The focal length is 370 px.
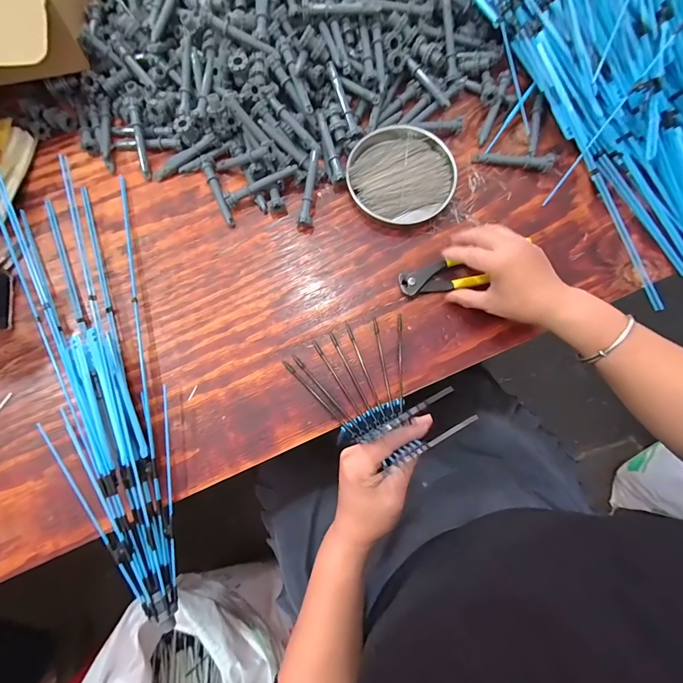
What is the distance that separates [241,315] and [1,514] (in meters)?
0.326

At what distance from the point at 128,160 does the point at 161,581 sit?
50.2cm

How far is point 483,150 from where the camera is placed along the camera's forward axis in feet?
1.554

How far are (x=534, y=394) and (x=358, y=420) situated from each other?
964 mm

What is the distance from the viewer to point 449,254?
0.411m

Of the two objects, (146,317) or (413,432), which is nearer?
(413,432)

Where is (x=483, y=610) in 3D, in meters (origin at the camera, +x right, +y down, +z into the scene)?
(0.093, 0.177, 0.243)

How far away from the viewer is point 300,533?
1.673 feet

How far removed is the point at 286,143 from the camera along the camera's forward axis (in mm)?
447

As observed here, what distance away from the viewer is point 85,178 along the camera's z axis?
18.53 inches

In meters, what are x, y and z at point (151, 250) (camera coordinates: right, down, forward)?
(-0.237, -0.113, 0.451)

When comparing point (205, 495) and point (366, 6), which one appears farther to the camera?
point (205, 495)

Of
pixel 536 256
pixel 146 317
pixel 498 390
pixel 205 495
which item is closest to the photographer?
pixel 536 256

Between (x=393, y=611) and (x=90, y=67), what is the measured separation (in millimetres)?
697

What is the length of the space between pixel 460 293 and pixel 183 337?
0.322 meters

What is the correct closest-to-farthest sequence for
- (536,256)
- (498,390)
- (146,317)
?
(536,256) → (146,317) → (498,390)

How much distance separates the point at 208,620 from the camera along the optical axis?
1.959 ft

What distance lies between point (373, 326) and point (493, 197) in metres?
0.232

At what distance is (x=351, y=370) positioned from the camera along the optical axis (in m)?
0.417

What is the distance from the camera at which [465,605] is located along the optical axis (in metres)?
0.252

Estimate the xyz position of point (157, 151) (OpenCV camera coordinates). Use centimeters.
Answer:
(-24.4, -25.1, 48.0)

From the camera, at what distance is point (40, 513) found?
383mm
